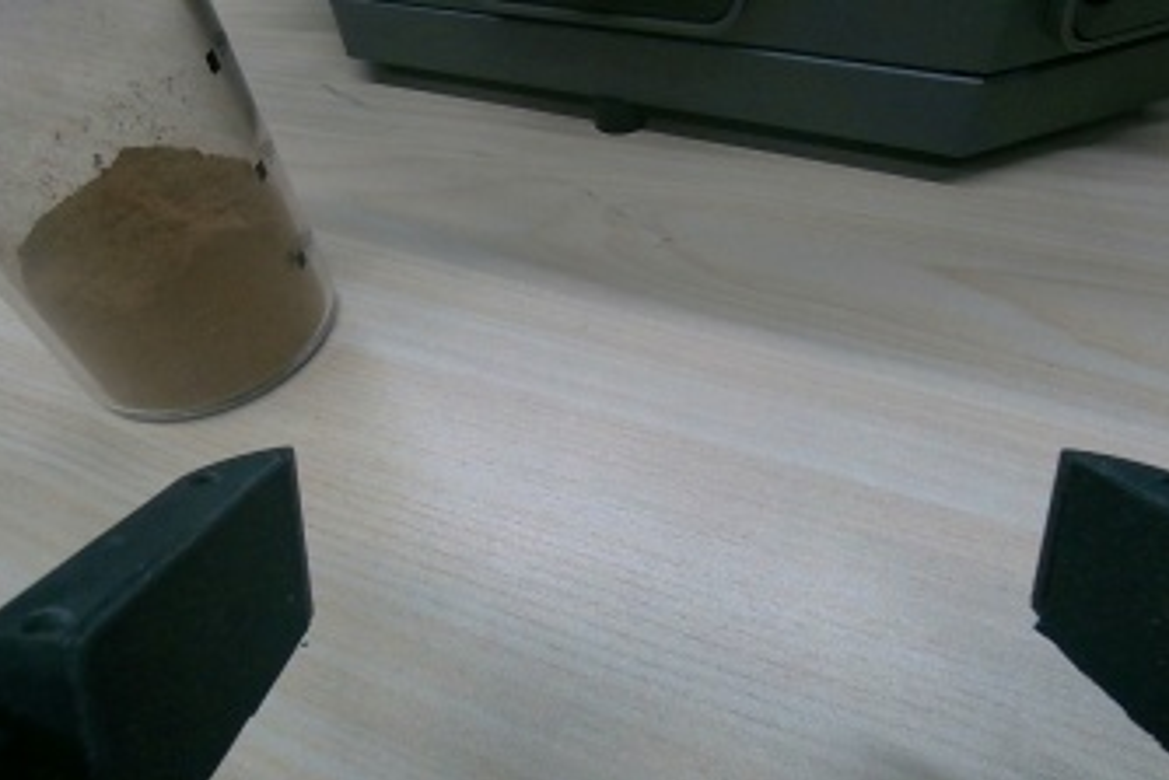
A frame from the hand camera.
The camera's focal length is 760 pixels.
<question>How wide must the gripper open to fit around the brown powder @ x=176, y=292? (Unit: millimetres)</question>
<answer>about 66 millimetres</answer>
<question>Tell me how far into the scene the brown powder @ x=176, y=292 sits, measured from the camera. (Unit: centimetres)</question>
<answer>about 19.2 centimetres</answer>
